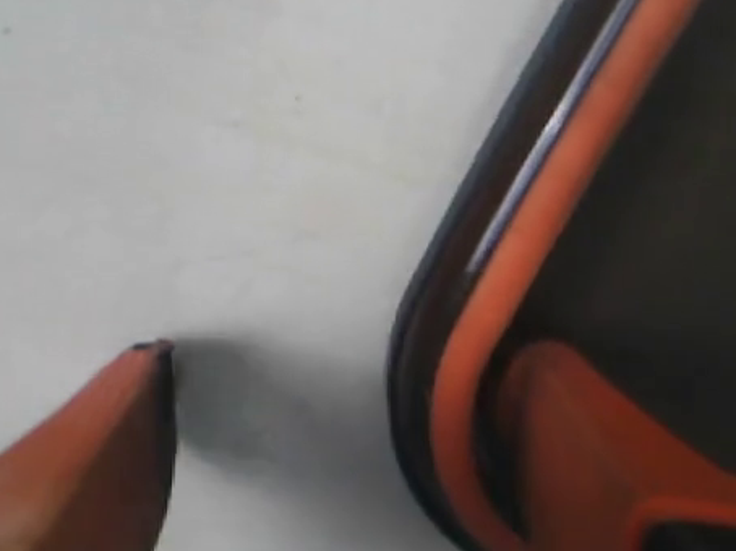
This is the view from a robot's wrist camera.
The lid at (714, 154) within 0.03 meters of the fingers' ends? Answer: Nope
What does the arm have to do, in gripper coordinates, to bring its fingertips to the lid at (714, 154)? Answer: 0.055 meters right / 0.034 meters up / 0.013 meters forward
